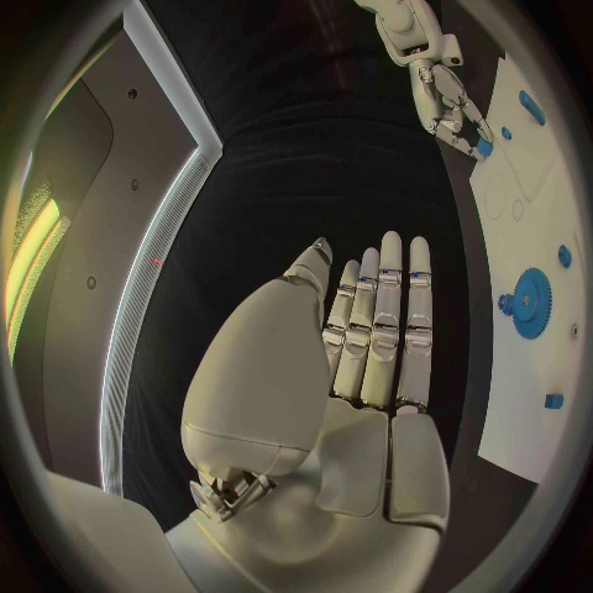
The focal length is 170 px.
what depth is the spot at 232,198 at
Tell me briefly. Answer: The camera is 1013 mm from the spot at 232,198.
what depth is the spot at 393,182 at
Tell me briefly. Answer: The camera is 690 mm from the spot at 393,182.
what depth is the spot at 221,171 at
Tell me briefly. Answer: The camera is 1184 mm from the spot at 221,171.
what depth is the spot at 308,152 at
Tell me briefly. Answer: The camera is 918 mm from the spot at 308,152.
what depth is the spot at 159,236 at
Tell me briefly. Answer: The camera is 1033 mm from the spot at 159,236.
what depth is the spot at 297,124 at
Tell me briefly. Answer: The camera is 1014 mm from the spot at 297,124.
For this image, is the spot at 334,209 less than 310 mm away from the camera? (Y/N) Answer: N
Give me the direct distance from the spot at 221,171 to the spot at 393,182. Tell me briefly. Answer: It's about 1278 mm.
